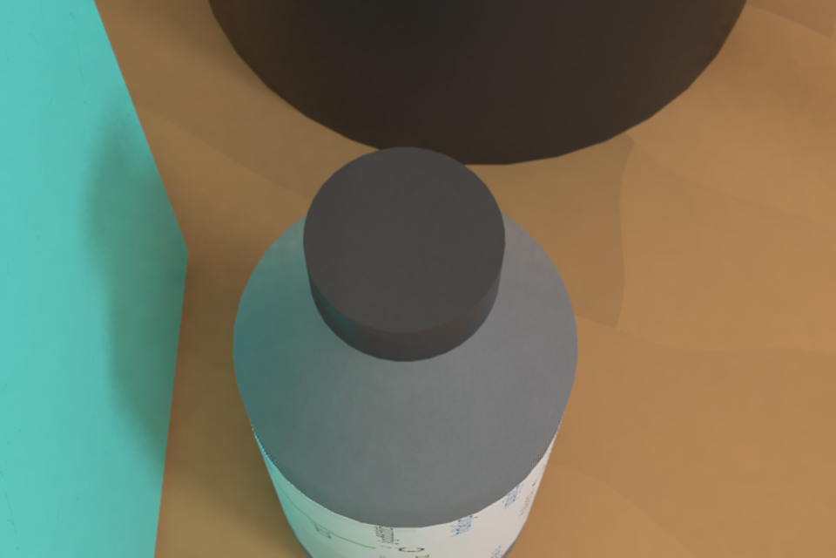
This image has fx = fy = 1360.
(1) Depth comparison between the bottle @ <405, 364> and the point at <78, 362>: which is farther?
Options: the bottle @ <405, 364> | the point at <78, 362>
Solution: the point at <78, 362>
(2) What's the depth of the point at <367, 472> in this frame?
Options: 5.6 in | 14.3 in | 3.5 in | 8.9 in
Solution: 8.9 in
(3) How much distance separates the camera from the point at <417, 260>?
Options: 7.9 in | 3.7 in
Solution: 7.9 in
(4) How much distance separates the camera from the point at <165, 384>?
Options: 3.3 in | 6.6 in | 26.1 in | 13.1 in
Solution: 13.1 in
